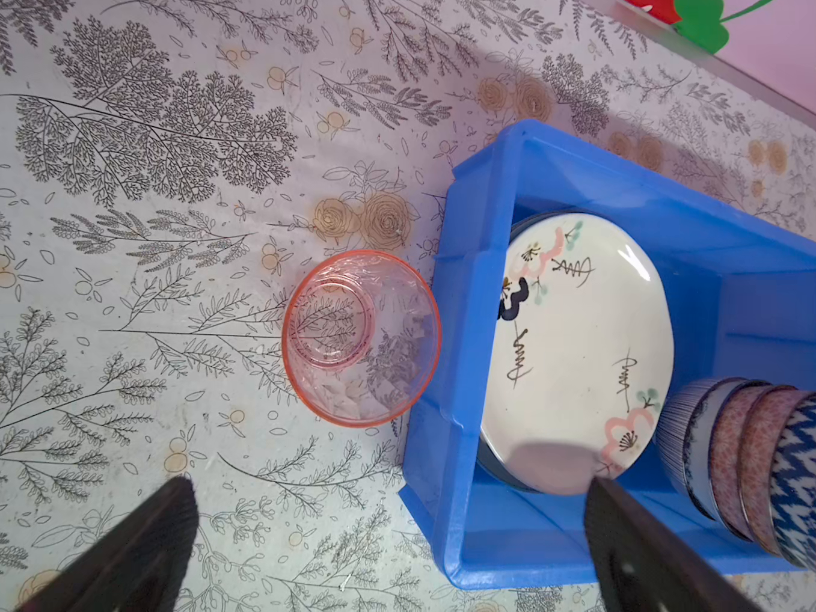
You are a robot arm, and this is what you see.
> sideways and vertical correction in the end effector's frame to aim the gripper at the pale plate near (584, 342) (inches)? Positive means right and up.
(6.3, -4.4)
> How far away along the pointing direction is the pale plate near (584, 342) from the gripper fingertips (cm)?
20.7
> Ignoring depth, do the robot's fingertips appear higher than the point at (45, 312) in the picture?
no
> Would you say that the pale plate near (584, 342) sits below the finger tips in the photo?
no
